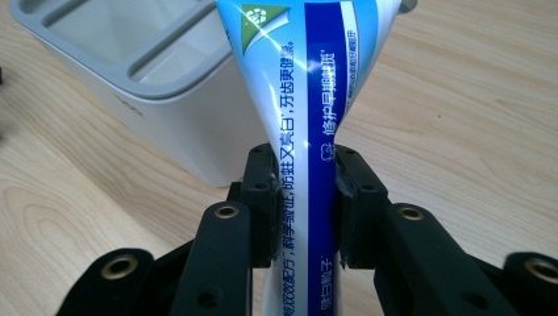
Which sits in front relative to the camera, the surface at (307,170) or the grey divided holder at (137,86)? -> surface at (307,170)
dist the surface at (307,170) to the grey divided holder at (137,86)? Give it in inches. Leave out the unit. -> 3.7
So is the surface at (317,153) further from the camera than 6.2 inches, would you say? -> no
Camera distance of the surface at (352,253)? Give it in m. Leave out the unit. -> 0.077
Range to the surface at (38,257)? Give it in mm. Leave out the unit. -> 211
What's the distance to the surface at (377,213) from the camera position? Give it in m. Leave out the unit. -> 0.073
